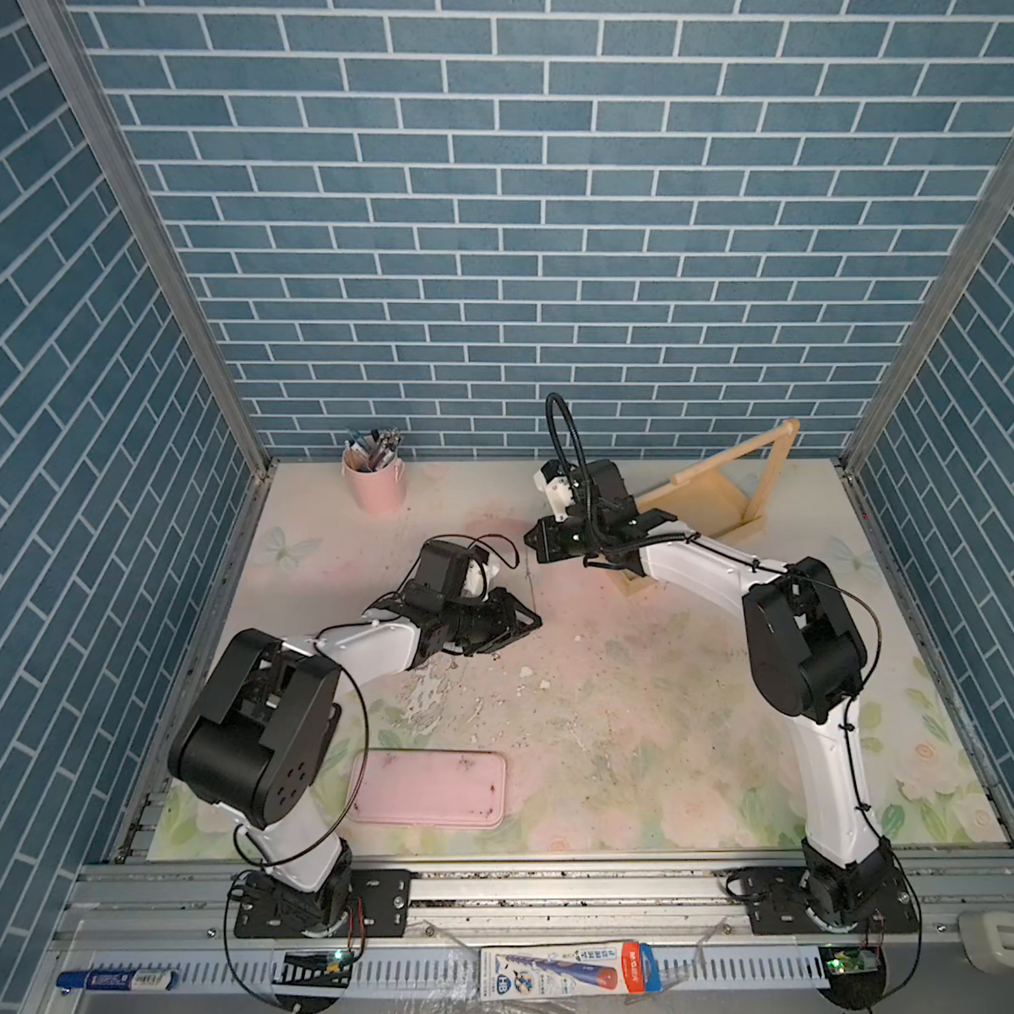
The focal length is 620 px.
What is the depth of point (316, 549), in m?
1.099
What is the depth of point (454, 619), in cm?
79.1
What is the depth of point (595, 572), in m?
1.068
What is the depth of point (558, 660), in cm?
96.6
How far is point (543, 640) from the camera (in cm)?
98.4
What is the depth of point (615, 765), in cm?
86.3
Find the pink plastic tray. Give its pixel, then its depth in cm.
(389, 787), 82.1 cm
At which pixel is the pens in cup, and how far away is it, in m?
(378, 449), 1.021 m
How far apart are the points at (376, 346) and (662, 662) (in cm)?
70.6
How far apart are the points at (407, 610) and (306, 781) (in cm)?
23.6
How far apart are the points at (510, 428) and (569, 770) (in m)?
0.637
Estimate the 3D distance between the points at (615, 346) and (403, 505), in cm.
48.0
